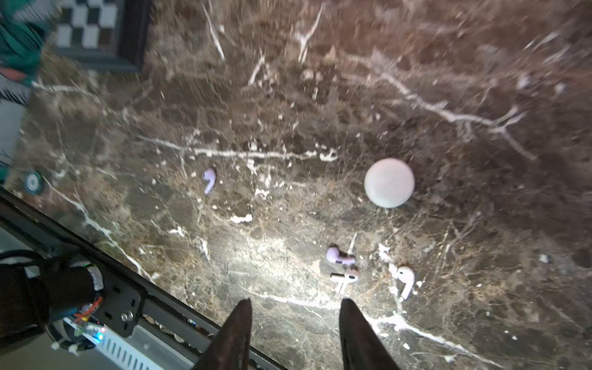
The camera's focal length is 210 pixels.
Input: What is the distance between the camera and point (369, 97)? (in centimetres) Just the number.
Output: 24.6
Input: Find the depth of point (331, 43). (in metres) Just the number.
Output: 0.257
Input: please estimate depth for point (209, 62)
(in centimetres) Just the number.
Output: 29.6
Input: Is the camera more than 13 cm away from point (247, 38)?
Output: yes
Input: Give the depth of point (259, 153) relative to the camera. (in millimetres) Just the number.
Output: 275
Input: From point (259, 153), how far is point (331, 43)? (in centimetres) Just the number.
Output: 15.7
